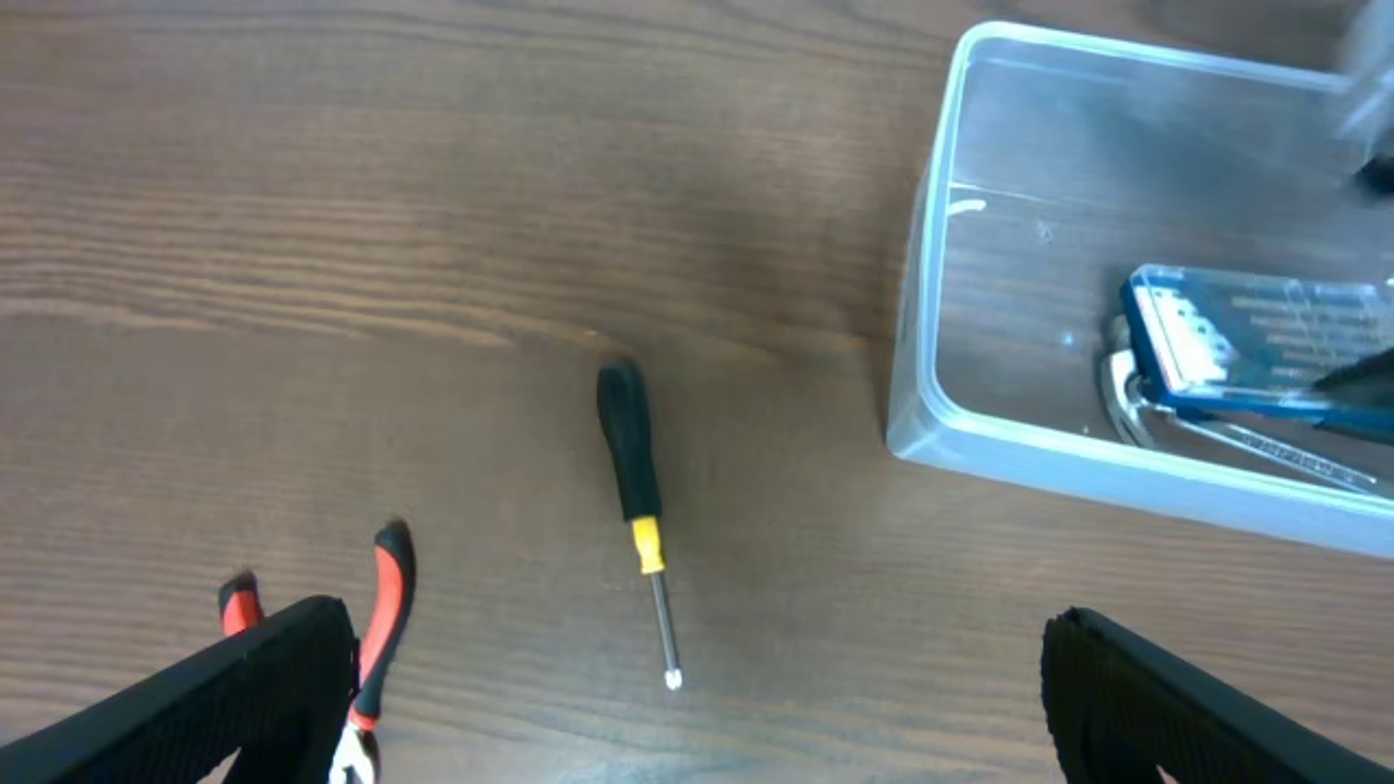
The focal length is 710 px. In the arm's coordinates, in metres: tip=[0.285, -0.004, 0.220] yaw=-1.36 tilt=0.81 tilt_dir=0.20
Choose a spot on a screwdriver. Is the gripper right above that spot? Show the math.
Screwdriver: pixel (621, 401)
Spot straight below the gripper: (690, 653)
Offset right in the image ≈ -0.033 m
Offset up in the image ≈ 0.111 m
Image right, in the arm's axes = (cos(yaw), sin(yaw)) = (cos(-1.36), sin(-1.36)) = (0.209, -0.978)
Image up, in the arm's axes = (-sin(yaw), cos(yaw)) = (0.978, 0.209)
Move = offset right × image right + offset up × image up = -0.033 × (0.209, -0.978) + 0.111 × (0.978, 0.209) = (0.102, 0.055) m
Target = tip + move = (0.285, -0.004) + (0.102, 0.055) = (0.387, 0.051) m
Length of the move = √(0.102² + 0.055²) = 0.116 m
Lined up (within 0.02 m)? 0.116 ≥ 0.02, so no
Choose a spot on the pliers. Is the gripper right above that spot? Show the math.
Pliers: pixel (240, 602)
Spot straight below the gripper: (690, 653)
Offset right in the image ≈ -0.199 m
Offset up in the image ≈ 0.018 m
Image right, in the arm's axes = (cos(yaw), sin(yaw)) = (cos(-1.36), sin(-1.36)) = (0.209, -0.978)
Image up, in the arm's axes = (-sin(yaw), cos(yaw)) = (0.978, 0.209)
Move = offset right × image right + offset up × image up = -0.199 × (0.209, -0.978) + 0.018 × (0.978, 0.209) = (-0.024, 0.198) m
Target = tip + move = (0.285, -0.004) + (-0.024, 0.198) = (0.261, 0.194) m
Length of the move = √((-0.024)² + 0.198²) = 0.199 m
Lined up (within 0.02 m)? 0.199 ≥ 0.02, so no
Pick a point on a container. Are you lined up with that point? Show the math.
Container: pixel (1129, 155)
Spot straight below the gripper: (690, 653)
Offset right in the image ≈ 0.218 m
Offset up in the image ≈ 0.237 m
Image right, in the arm's axes = (cos(yaw), sin(yaw)) = (cos(-1.36), sin(-1.36)) = (0.209, -0.978)
Image up, in the arm's axes = (-sin(yaw), cos(yaw)) = (0.978, 0.209)
Move = offset right × image right + offset up × image up = 0.218 × (0.209, -0.978) + 0.237 × (0.978, 0.209) = (0.277, -0.164) m
Target = tip + move = (0.285, -0.004) + (0.277, -0.164) = (0.562, -0.168) m
Length of the move = √(0.277² + (-0.164)²) = 0.322 m
Lined up (within 0.02 m)? 0.322 ≥ 0.02, so no
